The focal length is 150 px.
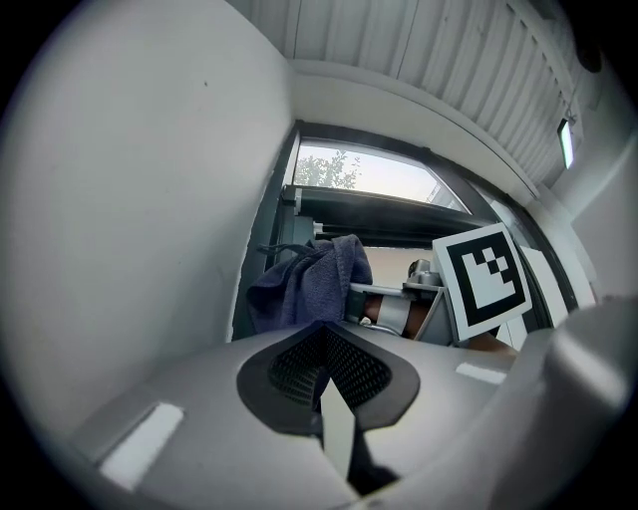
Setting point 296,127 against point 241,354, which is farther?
point 296,127

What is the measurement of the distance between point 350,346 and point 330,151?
3.358ft

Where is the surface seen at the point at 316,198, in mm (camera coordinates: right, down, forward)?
(-9, -91, 250)

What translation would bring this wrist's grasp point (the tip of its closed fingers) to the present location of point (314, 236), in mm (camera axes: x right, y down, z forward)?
(-20, -79, 134)

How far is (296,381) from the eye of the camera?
72 mm

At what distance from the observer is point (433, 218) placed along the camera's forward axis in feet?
0.97

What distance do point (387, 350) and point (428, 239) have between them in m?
0.33

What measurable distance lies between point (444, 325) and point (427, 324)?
0.56 inches

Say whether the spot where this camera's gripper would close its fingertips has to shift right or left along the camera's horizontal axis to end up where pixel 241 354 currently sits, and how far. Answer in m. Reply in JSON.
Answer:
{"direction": "left", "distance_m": 0.048}

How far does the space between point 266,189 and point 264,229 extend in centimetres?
11.2

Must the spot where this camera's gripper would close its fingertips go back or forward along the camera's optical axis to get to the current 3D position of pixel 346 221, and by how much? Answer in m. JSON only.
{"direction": "forward", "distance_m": 0.156}

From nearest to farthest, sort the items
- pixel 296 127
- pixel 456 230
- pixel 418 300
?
pixel 418 300, pixel 456 230, pixel 296 127

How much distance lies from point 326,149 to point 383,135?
1.330 feet

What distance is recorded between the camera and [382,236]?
0.28 meters

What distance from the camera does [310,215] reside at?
25.3cm

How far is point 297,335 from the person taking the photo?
85 mm

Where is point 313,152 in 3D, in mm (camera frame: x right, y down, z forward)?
(-49, -603, 819)

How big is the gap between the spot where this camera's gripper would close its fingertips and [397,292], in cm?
5.6

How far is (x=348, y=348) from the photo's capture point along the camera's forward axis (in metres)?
0.08

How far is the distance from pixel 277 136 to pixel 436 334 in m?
0.52

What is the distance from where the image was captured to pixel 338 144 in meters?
0.83

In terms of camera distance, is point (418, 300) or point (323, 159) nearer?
point (418, 300)

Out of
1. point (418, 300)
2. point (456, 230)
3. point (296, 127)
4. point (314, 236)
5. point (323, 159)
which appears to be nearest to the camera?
point (418, 300)

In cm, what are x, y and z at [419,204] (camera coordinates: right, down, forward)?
(22.3, -10.9, 30.2)

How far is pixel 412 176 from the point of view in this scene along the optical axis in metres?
0.94

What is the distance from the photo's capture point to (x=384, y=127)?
77.2 centimetres
